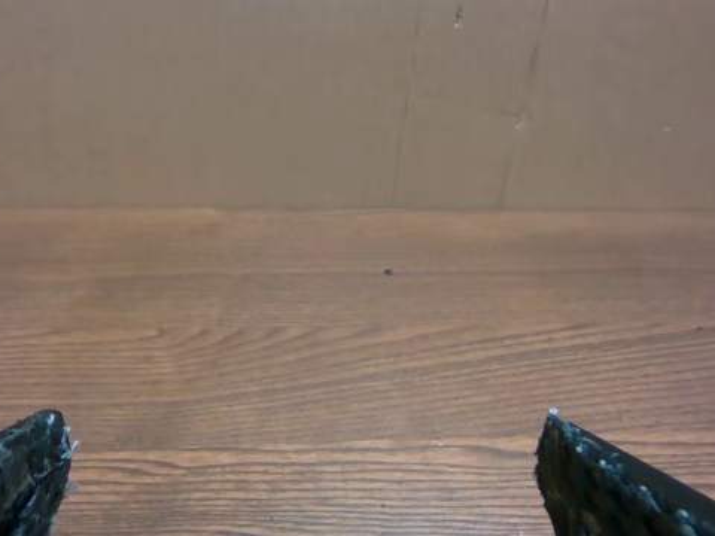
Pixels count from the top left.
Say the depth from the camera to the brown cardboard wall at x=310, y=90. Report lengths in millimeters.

562

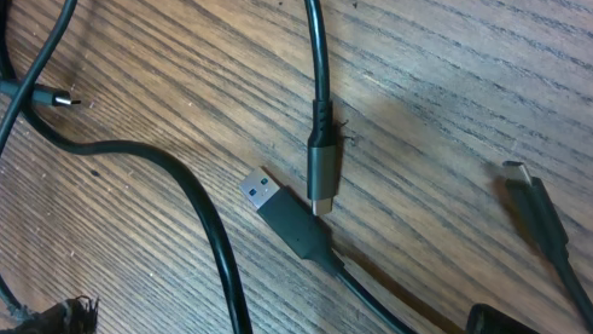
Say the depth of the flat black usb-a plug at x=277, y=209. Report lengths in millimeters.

146

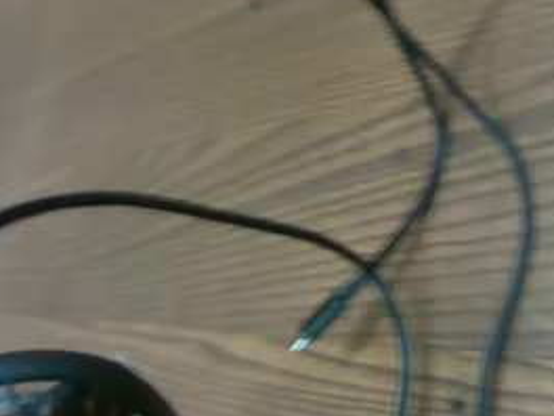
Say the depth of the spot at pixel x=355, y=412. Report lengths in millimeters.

312

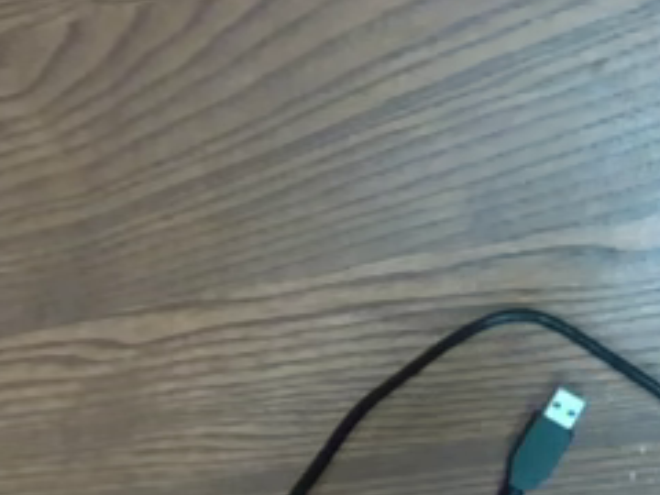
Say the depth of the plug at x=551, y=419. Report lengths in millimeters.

315

